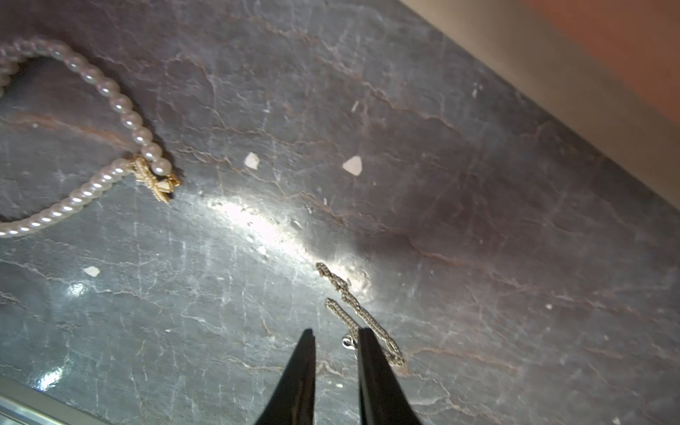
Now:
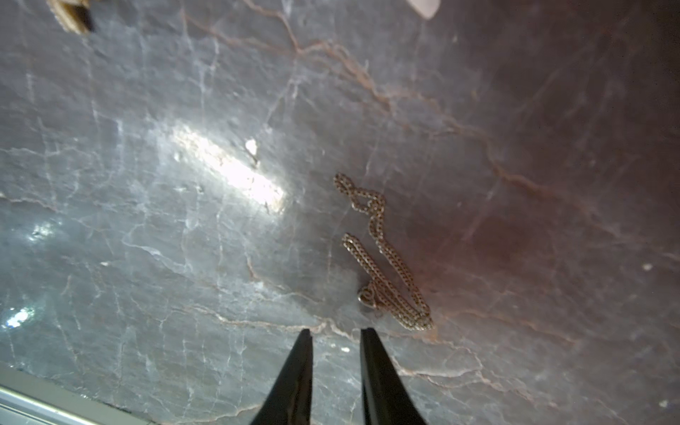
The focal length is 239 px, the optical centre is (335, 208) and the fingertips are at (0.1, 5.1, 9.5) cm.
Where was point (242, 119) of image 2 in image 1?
[256, 235]
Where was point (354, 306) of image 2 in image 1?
[341, 350]
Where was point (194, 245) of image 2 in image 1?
[227, 313]
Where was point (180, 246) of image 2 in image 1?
[218, 315]
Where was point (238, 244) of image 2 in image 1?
[256, 311]
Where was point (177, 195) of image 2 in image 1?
[216, 282]
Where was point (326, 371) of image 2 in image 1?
[327, 405]
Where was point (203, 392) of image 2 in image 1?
out of view
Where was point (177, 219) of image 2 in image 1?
[217, 297]
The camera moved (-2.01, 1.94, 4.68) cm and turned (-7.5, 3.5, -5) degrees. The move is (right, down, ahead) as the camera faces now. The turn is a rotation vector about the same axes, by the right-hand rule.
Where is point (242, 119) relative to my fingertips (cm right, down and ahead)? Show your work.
In image 1: (256, 235)
Lens distortion: small, but non-square pixels can throw off triangulation
Depth by eye ≈ 7.6 cm
Right of the camera ≈ -2.9 cm
Down from the camera ≈ -2.6 cm
Offset = (right, down, depth) - fingertips = (-2.9, -2.6, 7.6) - (0.1, 5.1, 9.5) = (-3.0, -7.7, -1.9) cm
Between the fingers? no
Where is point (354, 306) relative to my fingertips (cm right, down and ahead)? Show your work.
In image 1: (341, 350)
Lens distortion: small
Without the rotation = (341, 350) rotated by (7.5, -3.5, 5) degrees = (316, 310)
Disparity in x = 316 - 354 = -38 px
Pixels from centre = 316 - 335 = -19 px
Depth = (focal length · move right - pixels from centre · move ahead) / disparity = (239 · (-2.01) - (-19) · 4.68) / (-38) = (-480.39 - (-88.92)) / (-38) = -391.47 / (-38) = 10.3 cm
Right of the camera ≈ 0.8 cm
Down from the camera ≈ 4.0 cm
Offset = (right, down, depth) - fingertips = (0.8, 4.0, 10.3) - (0.1, 5.1, 9.5) = (0.7, -1.1, 0.8) cm
Between the fingers? maybe
